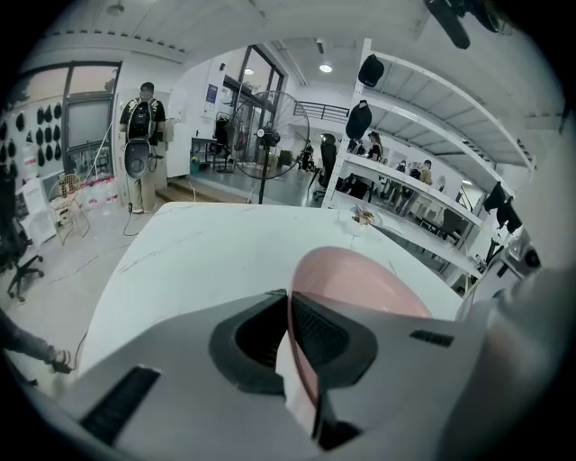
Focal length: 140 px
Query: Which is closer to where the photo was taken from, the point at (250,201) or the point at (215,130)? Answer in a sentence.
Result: The point at (250,201) is nearer the lens.
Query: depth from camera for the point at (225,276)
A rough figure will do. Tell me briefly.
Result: 17 cm, roughly.
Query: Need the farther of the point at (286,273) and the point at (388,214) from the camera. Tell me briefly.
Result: The point at (388,214).
